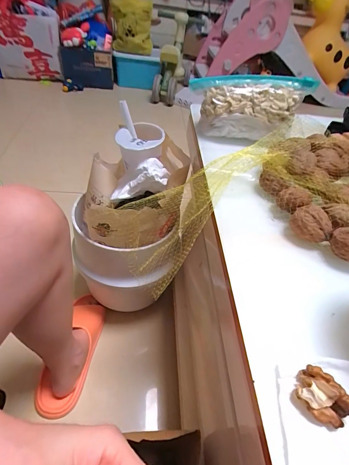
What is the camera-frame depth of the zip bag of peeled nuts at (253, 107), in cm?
39.7
